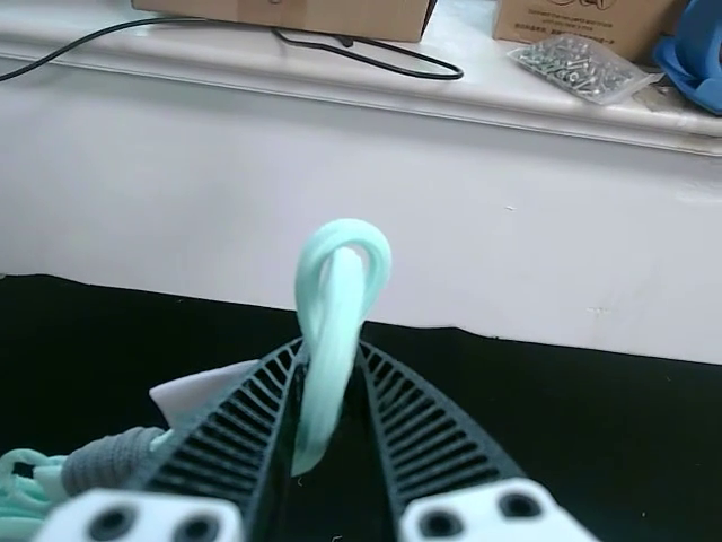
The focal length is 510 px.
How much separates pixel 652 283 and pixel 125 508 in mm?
569

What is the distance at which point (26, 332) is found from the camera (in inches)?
19.15

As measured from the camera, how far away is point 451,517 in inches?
2.99

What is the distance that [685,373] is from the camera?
1.758 ft

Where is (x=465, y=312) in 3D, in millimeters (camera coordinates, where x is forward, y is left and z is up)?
(547, -97, -44)

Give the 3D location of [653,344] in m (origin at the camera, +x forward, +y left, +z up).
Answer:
(0.580, -0.317, -0.084)

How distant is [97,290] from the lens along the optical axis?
527mm

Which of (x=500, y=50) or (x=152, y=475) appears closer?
(x=152, y=475)

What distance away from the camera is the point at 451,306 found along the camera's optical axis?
0.540 m

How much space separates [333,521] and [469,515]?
36.5 cm

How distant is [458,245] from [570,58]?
0.193 meters

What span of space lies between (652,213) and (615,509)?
0.271 metres

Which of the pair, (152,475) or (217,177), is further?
(217,177)

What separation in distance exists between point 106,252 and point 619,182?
0.496 m

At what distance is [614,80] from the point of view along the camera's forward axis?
447 millimetres

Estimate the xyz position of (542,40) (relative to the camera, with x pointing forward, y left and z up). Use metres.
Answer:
(0.471, -0.154, 0.213)

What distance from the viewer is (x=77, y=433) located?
42.1 centimetres

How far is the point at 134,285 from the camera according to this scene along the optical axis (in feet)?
1.730

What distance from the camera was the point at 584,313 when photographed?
21.92 inches

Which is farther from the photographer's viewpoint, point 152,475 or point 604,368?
point 604,368

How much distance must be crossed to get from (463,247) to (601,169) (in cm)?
14.6
